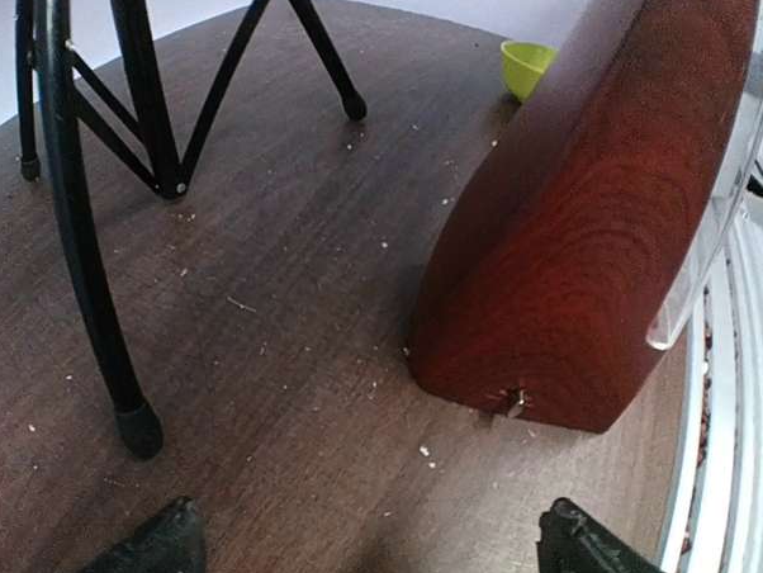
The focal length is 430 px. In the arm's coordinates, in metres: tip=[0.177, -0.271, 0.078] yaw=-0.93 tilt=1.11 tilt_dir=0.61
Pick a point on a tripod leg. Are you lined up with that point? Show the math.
Tripod leg: at (322, 50)
Going straight down, the gripper lands at: (363, 556)
Offset right in the image ≈ -0.035 m
Offset up in the image ≈ 0.292 m
Image right, in the arm's axes = (cos(yaw), sin(yaw)) = (cos(-0.93), sin(-0.93)) = (0.598, -0.802)
Image up, in the arm's axes = (-sin(yaw), cos(yaw)) = (0.802, 0.598)
Move = offset right × image right + offset up × image up = -0.035 × (0.598, -0.802) + 0.292 × (0.802, 0.598) = (0.213, 0.203) m
Target = tip + move = (0.177, -0.271) + (0.213, 0.203) = (0.390, -0.068) m
Distance to move = √(0.213² + 0.203²) = 0.294 m
Lined up (within 0.02 m)? 0.294 ≥ 0.02, so no
